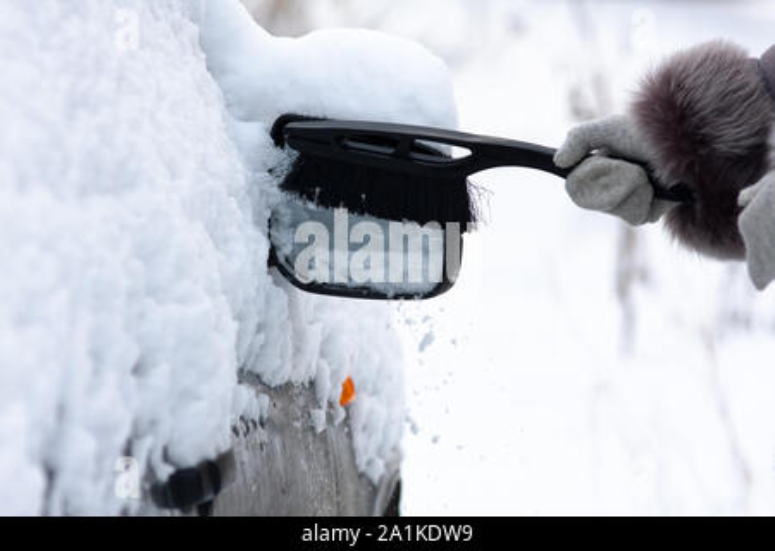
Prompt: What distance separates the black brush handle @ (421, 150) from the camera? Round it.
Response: 120 centimetres

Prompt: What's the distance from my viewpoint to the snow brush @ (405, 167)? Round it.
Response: 118 centimetres

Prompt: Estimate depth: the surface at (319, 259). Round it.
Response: 117 centimetres

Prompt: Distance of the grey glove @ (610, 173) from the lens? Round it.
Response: 120 centimetres

